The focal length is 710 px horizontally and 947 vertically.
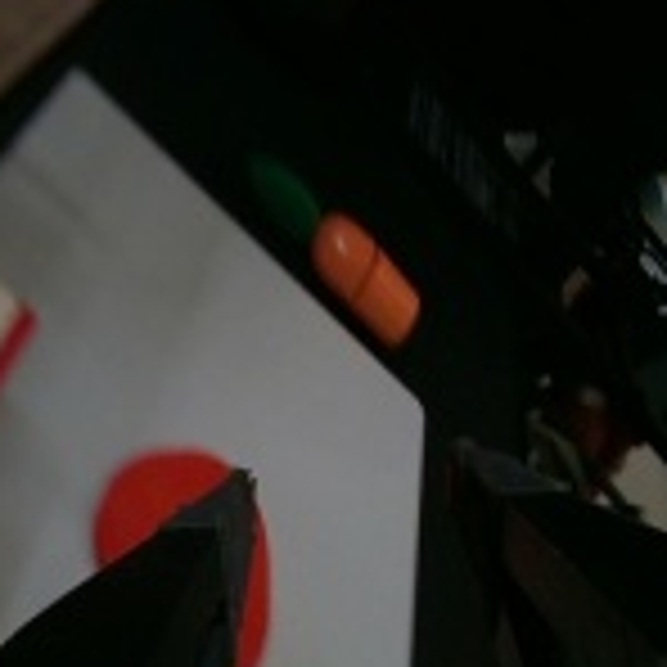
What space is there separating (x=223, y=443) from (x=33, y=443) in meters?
0.095

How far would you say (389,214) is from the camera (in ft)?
1.955

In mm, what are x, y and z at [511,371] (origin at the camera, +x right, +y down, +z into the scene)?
(157, 26, 618)

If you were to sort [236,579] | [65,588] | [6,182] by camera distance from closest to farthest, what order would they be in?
1. [236,579]
2. [65,588]
3. [6,182]

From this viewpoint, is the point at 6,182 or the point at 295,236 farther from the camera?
the point at 295,236

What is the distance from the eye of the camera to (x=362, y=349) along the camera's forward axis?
0.472 metres

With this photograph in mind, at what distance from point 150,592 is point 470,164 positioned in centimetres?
73.0

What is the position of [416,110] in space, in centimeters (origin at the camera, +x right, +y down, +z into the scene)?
(8.6, -17.2, 73.2)

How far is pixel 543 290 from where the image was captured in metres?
0.723

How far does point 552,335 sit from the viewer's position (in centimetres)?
73.3

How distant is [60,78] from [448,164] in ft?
1.412

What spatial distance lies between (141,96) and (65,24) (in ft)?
0.172

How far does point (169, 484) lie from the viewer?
0.308 metres

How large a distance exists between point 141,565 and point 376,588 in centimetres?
29.0

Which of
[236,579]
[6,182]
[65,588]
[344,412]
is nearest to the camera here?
[236,579]

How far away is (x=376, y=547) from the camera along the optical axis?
39.4cm

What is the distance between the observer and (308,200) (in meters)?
0.463

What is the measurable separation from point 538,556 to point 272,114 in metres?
0.467

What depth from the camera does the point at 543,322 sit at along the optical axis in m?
0.728

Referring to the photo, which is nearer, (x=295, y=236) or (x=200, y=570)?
(x=200, y=570)

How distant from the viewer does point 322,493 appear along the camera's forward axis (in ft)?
1.256

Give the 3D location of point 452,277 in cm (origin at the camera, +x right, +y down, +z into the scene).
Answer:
(10.5, -3.7, 62.2)

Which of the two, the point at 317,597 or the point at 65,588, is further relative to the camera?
the point at 317,597
